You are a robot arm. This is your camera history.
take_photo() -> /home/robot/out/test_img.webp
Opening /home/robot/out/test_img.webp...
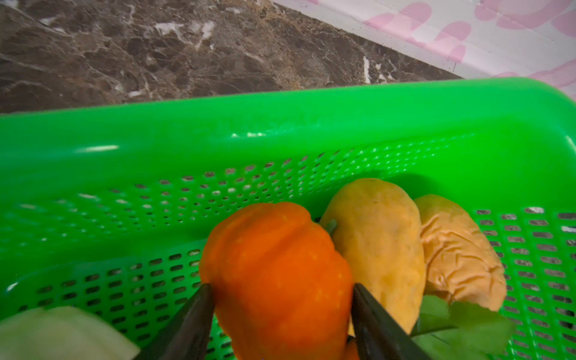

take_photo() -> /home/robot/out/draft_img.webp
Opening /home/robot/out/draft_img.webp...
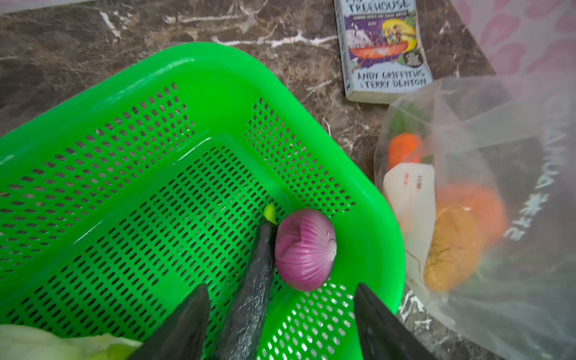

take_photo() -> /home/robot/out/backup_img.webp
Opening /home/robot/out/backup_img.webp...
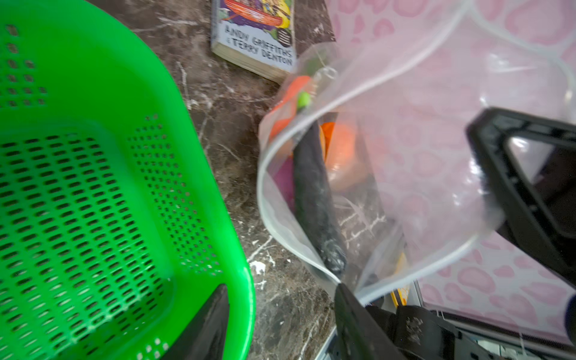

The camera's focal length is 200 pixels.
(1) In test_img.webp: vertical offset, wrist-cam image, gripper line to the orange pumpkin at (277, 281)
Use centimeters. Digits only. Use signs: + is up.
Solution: 2.2
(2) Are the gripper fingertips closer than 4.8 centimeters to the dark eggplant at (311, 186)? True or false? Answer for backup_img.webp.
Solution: False
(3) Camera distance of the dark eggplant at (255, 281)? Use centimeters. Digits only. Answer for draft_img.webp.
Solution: 19.3
